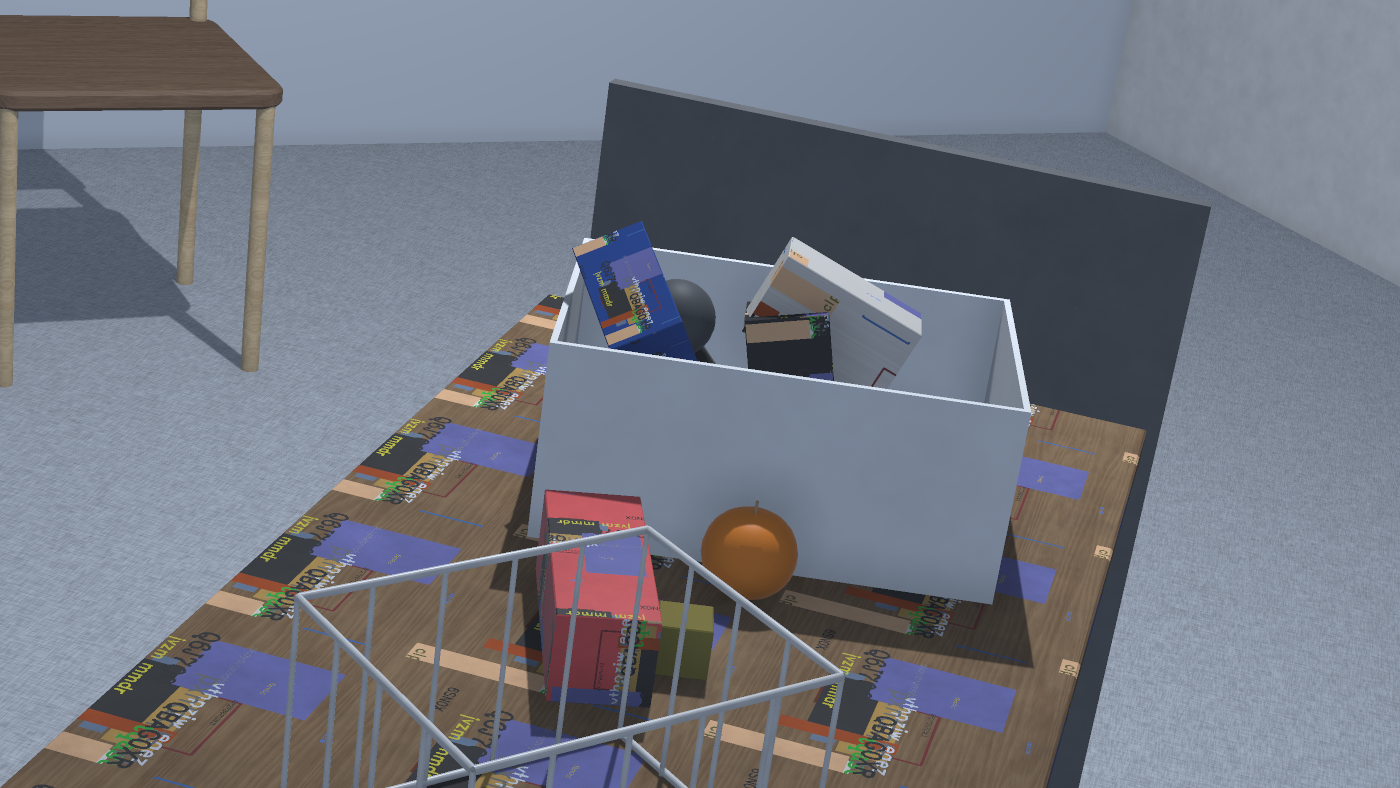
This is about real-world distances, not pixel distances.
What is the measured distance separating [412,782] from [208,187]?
308.7 centimetres

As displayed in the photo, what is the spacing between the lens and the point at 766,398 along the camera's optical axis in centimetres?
182.0

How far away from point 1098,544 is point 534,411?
0.52 m

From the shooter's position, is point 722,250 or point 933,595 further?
point 722,250

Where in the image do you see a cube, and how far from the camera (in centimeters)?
(693, 640), 168.6 centimeters

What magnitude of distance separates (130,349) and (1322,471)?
195.6 cm

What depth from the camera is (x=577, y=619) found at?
161.9cm

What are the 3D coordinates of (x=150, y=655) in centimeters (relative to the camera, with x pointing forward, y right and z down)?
(162.9, -38.6, 18.3)

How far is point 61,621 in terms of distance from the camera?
286.7 centimetres

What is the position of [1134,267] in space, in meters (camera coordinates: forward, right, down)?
(2.387, 0.447, -0.130)

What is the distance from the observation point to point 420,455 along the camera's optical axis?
1.99 meters

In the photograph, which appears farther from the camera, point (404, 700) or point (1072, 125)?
point (1072, 125)

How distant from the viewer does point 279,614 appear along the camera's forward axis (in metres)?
1.71

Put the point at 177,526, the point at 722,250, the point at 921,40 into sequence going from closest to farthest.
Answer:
the point at 722,250 < the point at 177,526 < the point at 921,40

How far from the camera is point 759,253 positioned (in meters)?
2.50

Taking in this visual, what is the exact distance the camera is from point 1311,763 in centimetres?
295.5

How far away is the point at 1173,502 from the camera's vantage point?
3662 mm

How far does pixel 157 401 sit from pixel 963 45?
2.52 m
